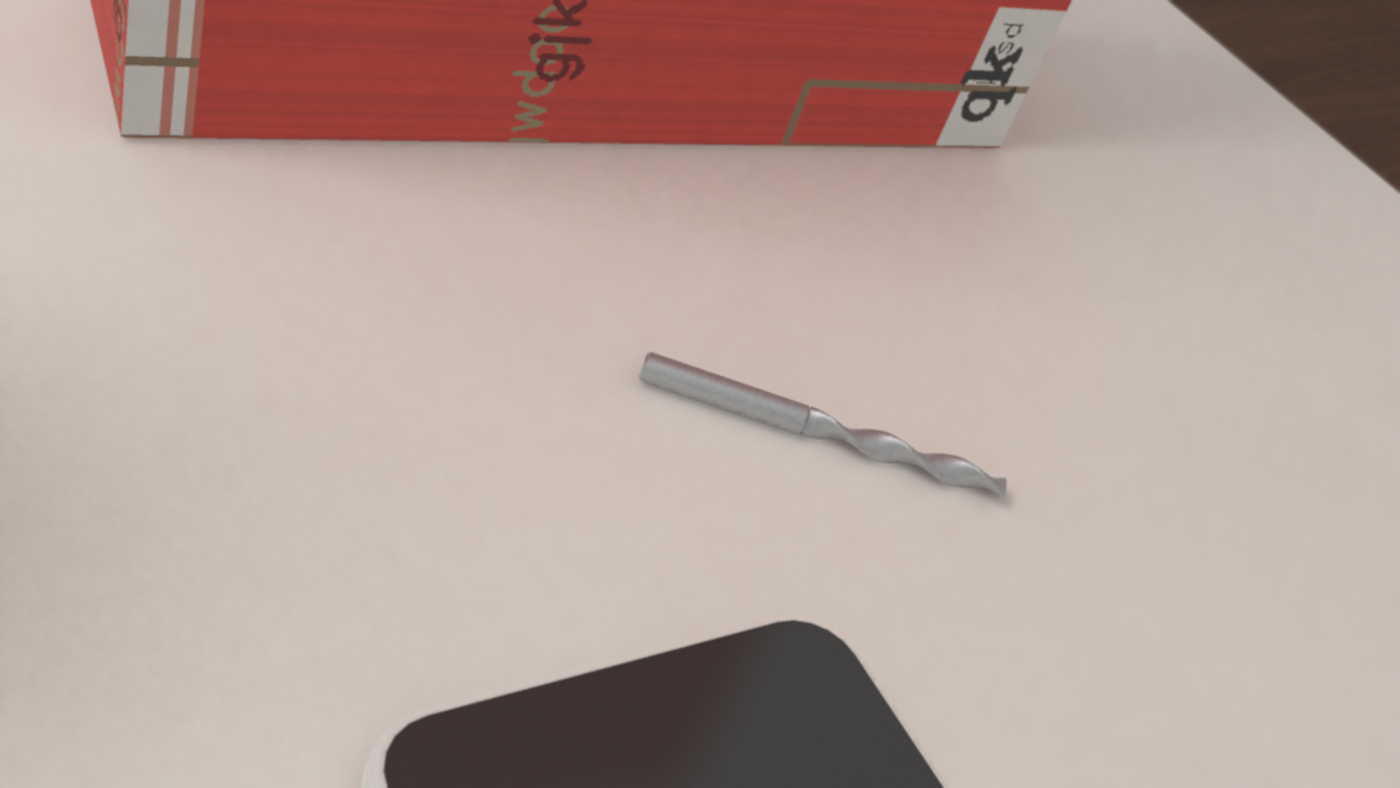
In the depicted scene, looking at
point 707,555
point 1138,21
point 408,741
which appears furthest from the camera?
point 1138,21

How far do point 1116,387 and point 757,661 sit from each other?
0.122 m

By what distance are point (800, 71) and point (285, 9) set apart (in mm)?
108

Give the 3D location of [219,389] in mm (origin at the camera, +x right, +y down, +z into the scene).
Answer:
(-75, -1, 251)

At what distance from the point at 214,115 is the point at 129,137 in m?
0.015

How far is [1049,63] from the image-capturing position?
1.364ft

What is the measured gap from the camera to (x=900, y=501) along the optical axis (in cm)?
27.7

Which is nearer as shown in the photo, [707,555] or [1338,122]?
[707,555]

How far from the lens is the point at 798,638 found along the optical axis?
237 mm

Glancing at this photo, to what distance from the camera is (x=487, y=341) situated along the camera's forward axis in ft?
0.908

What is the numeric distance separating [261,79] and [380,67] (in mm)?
22

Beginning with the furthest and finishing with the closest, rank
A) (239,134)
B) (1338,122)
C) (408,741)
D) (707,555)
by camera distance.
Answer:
1. (1338,122)
2. (239,134)
3. (707,555)
4. (408,741)

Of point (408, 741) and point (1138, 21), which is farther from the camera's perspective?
point (1138, 21)

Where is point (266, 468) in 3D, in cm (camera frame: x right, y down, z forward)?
(-6.5, 1.1, 24.2)

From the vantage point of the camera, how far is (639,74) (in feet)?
1.051

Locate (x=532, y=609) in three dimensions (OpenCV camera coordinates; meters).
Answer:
(-0.025, 0.032, 0.237)

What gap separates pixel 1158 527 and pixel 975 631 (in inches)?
2.06

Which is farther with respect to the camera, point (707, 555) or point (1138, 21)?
point (1138, 21)

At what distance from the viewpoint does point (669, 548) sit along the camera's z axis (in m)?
0.254

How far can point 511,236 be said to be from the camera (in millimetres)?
300

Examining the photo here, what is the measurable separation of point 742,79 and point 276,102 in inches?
3.71

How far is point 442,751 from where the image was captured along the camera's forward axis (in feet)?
0.674

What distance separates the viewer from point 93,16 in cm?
31.3
